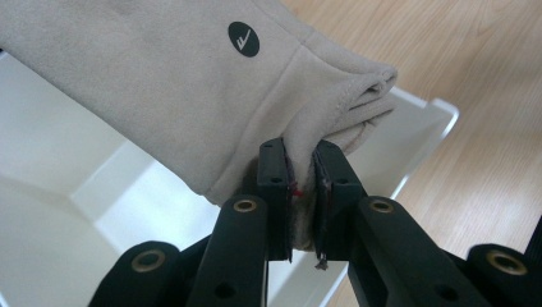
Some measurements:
**Between the spot at (0,117) and the spot at (285,56), which is further from where the shot was taken?**
The spot at (0,117) is the more distant one.

**Between the spot at (391,13) and the spot at (495,152), which is further from where the shot was taken?**
The spot at (391,13) is the more distant one.

**Between the spot at (417,197) and the spot at (249,140), which is further from where the shot was taken?**
The spot at (417,197) is the more distant one.

**Quick one: depth of the spot at (33,137)? I need it in millimetres.**
Roughly 250 mm from the viewpoint.

**distance from the spot at (285,56) to the spot at (495,152)? I need it in millimetres.**
Somewhere around 253 mm.

**Any idea how far the spot at (391,13) is from the spot at (249,140)? I need it in millimetres.**
Around 351 mm.

**dist the spot at (0,117) to the spot at (417,197)? I need it in millimetres.**
Close to 367 mm.

